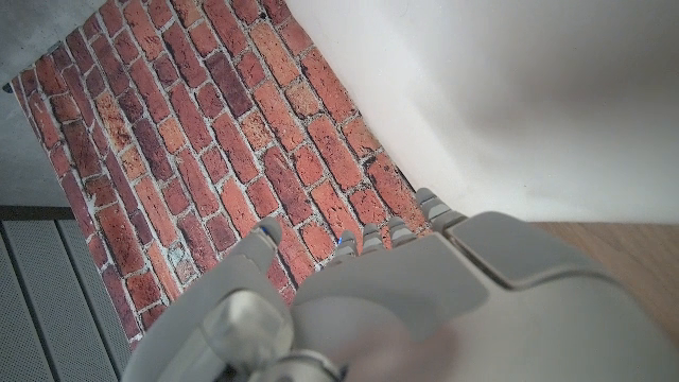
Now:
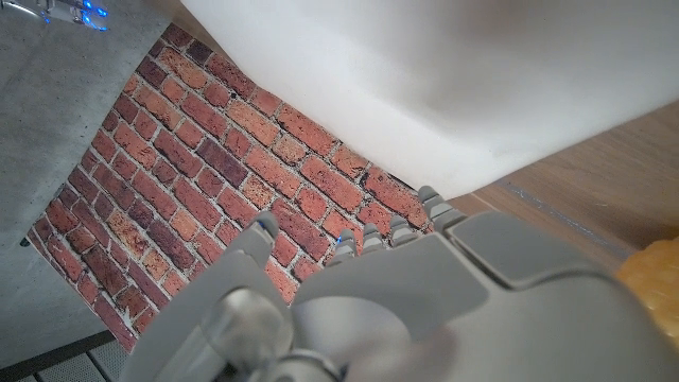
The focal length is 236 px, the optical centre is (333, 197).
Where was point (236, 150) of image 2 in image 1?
[247, 77]
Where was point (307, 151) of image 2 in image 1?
[321, 108]
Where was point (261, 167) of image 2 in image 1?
[268, 106]
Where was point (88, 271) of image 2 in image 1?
[64, 143]
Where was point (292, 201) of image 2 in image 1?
[289, 155]
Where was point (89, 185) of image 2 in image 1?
[85, 53]
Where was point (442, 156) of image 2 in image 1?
[462, 172]
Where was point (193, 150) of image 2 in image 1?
[202, 58]
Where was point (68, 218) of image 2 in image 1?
[57, 80]
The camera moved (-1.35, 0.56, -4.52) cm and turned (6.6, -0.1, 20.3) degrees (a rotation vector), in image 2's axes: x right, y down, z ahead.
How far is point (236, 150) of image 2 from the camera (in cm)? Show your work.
Match in image 1: (247, 77)
Lens distortion: small, but non-square pixels can throw off triangulation
Depth by eye ≈ 68.1 cm
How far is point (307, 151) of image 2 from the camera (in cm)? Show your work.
Match in image 1: (321, 108)
Lens distortion: small, but non-square pixels can throw off triangulation
Depth by eye ≈ 63.0 cm
